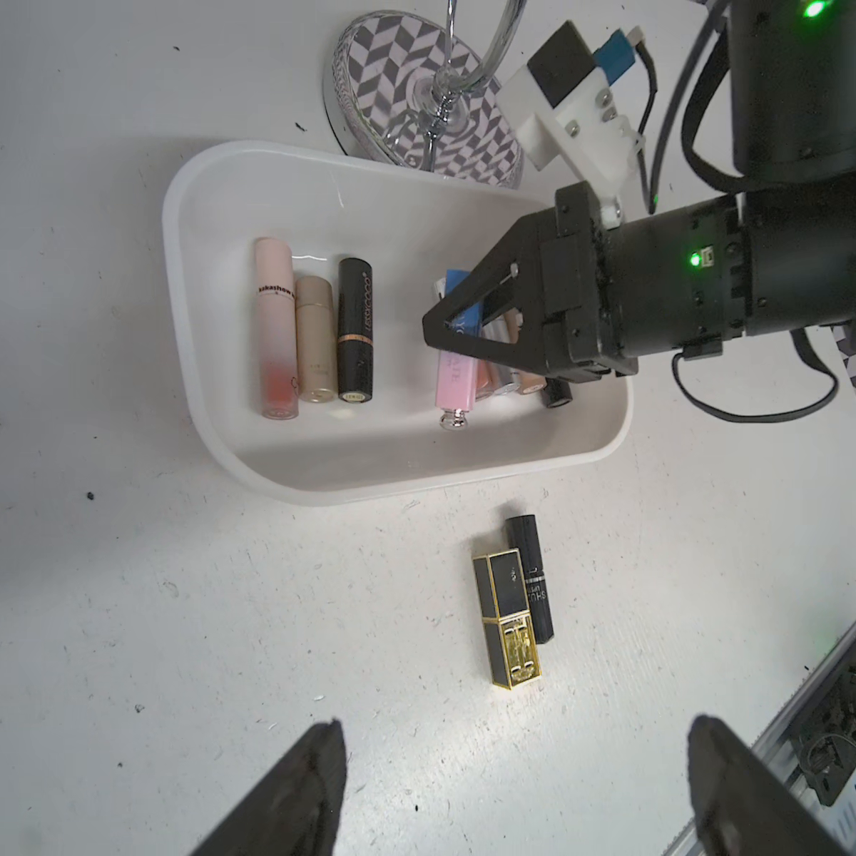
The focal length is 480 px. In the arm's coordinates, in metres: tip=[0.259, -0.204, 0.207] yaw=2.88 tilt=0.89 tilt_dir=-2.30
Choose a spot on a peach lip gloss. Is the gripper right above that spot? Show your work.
Peach lip gloss: at (269, 251)
Spot straight below the gripper: (319, 659)
Error right in the picture ≈ -0.052 m
Error up in the picture ≈ 0.210 m
Picture right, in the arm's axes = (cos(yaw), sin(yaw)) = (cos(2.88), sin(2.88)) = (-0.966, 0.259)
Picture up, in the arm's axes = (-sin(yaw), cos(yaw)) = (-0.259, -0.966)
Move = error right × picture right + error up × picture up = -0.052 × (-0.966, 0.259) + 0.210 × (-0.259, -0.966) = (-0.004, -0.216) m
New position = tip + move = (0.259, -0.204) + (-0.004, -0.216) = (0.255, -0.420) m
Distance to move = √((-0.004)² + (-0.216)²) = 0.216 m
Lined up (within 0.02 m)? 0.216 ≥ 0.02, so no
